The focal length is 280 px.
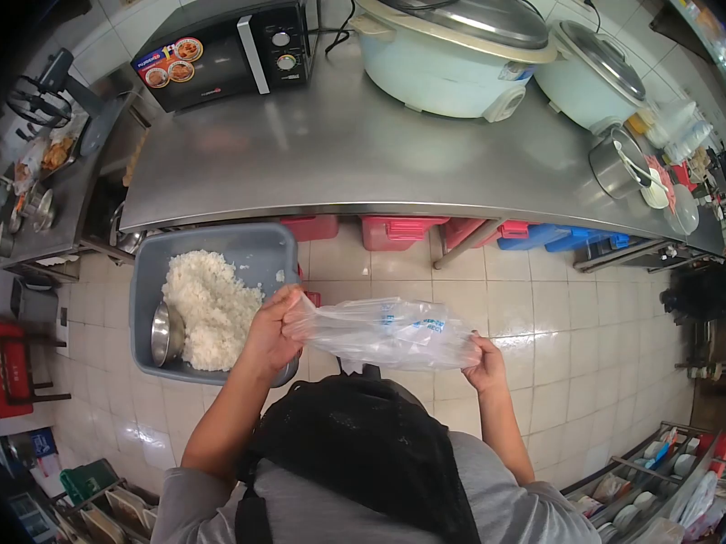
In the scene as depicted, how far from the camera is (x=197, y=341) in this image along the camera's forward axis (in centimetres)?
58.5

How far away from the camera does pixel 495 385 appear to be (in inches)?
16.50

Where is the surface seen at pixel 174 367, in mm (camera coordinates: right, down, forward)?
(-504, 243, 584)

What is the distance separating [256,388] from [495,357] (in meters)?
0.389

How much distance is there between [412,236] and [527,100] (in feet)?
1.897

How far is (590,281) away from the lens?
1383mm

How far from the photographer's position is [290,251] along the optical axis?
0.604 metres

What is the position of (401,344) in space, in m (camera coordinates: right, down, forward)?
(0.054, 0.104, 0.391)

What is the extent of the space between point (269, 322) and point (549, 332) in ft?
5.102

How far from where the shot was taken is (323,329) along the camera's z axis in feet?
1.219

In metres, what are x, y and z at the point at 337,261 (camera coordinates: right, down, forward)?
(-0.126, -0.051, 1.373)

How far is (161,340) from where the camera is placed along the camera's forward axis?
608 mm

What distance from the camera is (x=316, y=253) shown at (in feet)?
4.563

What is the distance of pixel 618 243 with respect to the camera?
883 mm

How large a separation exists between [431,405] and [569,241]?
3.968 ft

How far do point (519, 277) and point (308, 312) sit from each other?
138.2cm

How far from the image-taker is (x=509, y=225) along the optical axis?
87.5cm
